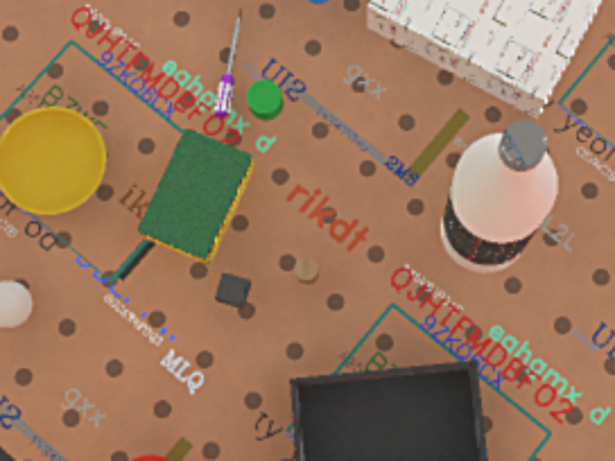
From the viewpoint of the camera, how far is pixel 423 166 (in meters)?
1.108

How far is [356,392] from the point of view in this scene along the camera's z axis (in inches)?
42.17

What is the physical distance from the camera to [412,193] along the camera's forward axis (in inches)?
43.46

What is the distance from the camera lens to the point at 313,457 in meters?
1.063

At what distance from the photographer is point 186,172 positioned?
1.085 meters

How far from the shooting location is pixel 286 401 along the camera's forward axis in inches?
42.37

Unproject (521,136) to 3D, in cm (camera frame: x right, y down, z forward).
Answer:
(13.7, -6.0, 80.0)

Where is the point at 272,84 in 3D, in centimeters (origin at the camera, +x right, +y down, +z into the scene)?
(-3.1, -12.8, 110.4)

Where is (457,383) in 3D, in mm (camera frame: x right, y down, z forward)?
(128, 130, 1068)

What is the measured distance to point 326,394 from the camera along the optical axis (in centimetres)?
107.2

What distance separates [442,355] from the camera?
1.076m

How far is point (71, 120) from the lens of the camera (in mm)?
1118
